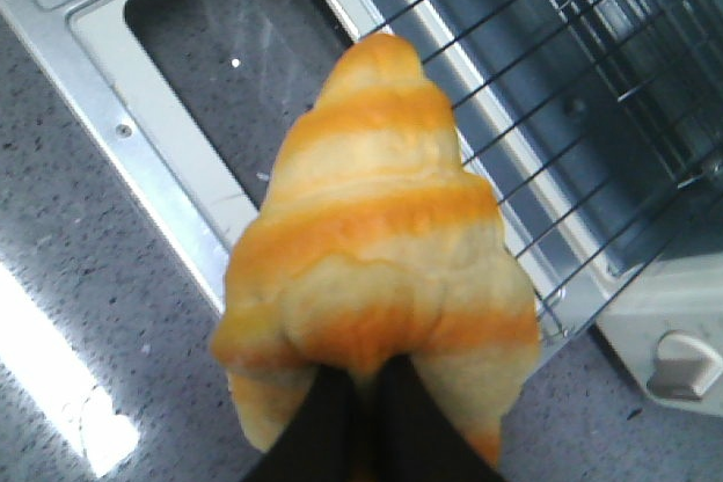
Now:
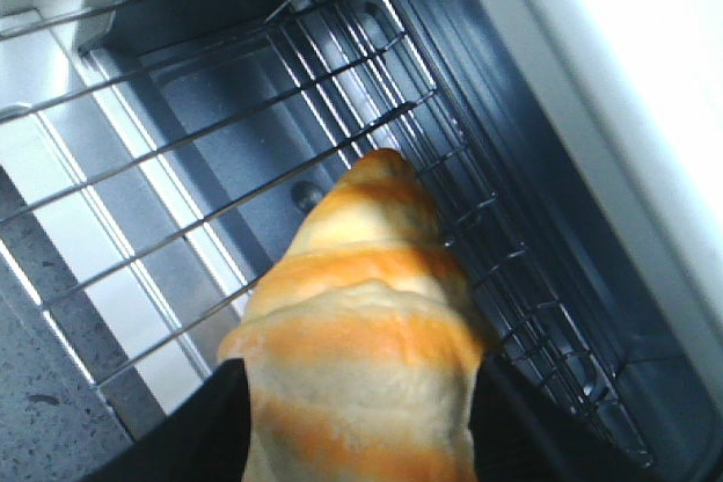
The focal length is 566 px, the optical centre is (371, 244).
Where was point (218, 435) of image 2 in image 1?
on the gripper
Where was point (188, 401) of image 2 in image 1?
on the gripper
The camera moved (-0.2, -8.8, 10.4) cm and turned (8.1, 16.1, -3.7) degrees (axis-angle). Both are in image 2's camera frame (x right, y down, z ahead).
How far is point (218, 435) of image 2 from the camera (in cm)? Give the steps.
In image 1: it moves with the camera, so can't triangulate
Depth ≈ 8.8 cm
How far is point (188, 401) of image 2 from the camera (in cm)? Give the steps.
In image 1: it moves with the camera, so can't triangulate
Depth ≈ 9.4 cm
